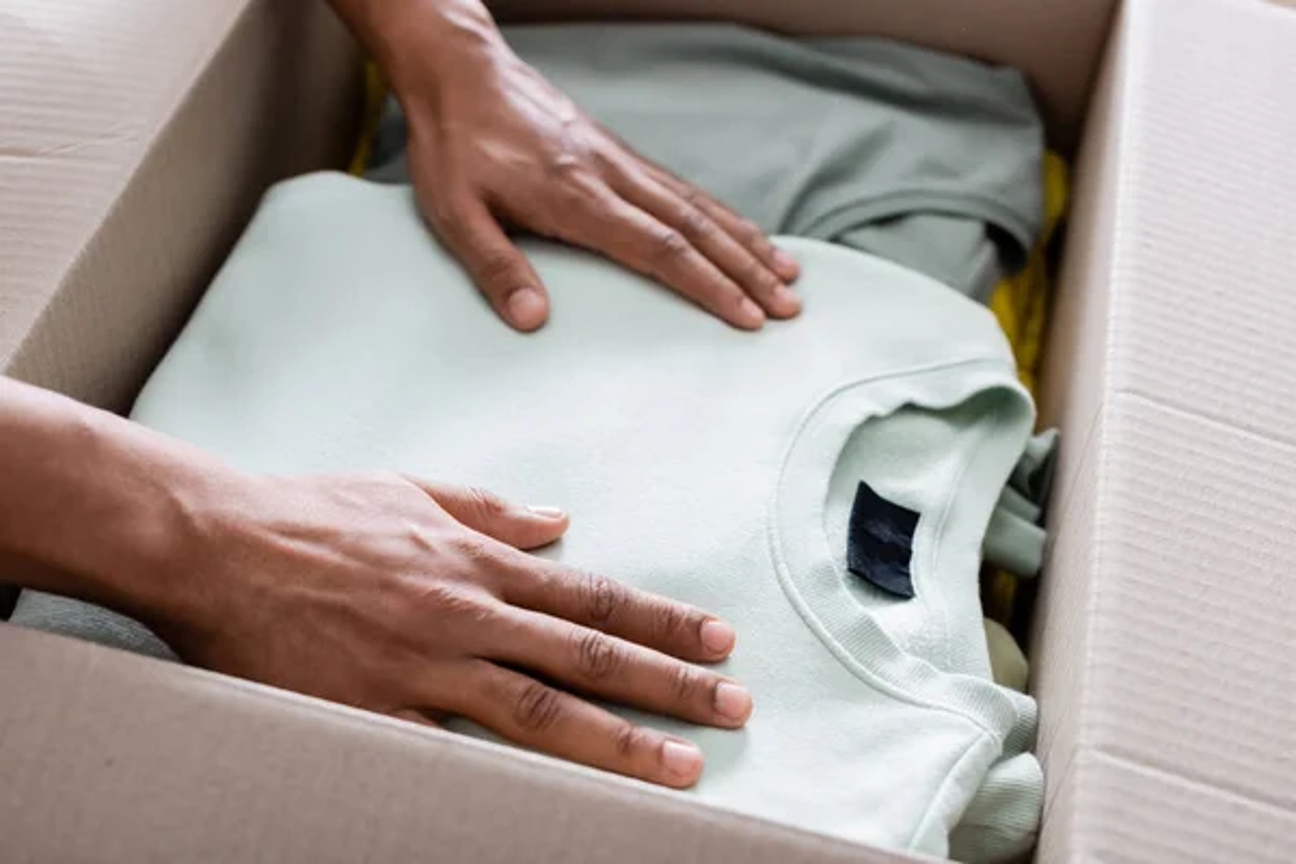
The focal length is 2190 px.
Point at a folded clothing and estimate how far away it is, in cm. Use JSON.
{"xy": [811, 135], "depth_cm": 86.3}
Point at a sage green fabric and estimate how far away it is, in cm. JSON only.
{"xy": [670, 480], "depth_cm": 71.0}
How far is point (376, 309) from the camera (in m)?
0.76
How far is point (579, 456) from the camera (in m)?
0.72
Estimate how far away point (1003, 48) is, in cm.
91.8
